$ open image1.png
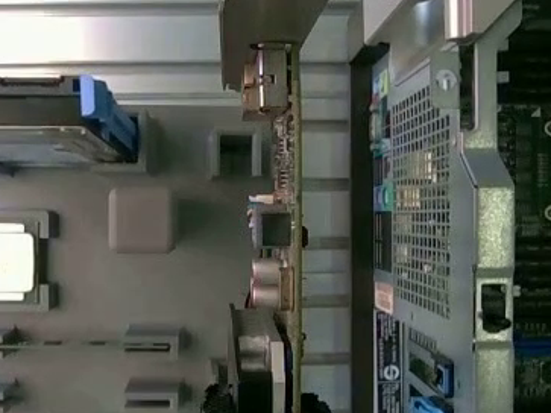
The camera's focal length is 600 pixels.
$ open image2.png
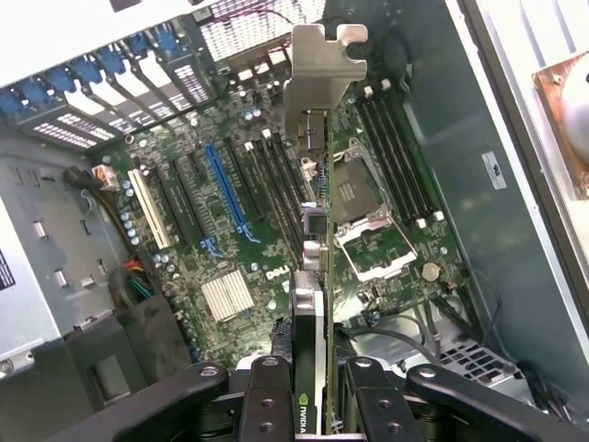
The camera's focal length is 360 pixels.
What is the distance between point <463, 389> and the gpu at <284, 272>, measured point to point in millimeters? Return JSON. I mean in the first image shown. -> {"value_mm": 146}
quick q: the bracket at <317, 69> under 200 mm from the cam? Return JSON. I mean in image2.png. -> {"value": true}
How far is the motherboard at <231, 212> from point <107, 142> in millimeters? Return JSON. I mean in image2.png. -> {"value_mm": 147}
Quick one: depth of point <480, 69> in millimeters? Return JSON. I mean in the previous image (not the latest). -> {"value_mm": 264}
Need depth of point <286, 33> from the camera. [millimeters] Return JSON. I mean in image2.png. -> {"value_mm": 347}
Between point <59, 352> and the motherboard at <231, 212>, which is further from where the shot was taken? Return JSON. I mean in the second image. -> {"value": "motherboard at <231, 212>"}
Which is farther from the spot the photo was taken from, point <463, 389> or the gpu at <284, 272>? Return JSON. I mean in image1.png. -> {"value": "point <463, 389>"}
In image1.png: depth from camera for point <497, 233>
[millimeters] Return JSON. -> {"value_mm": 247}
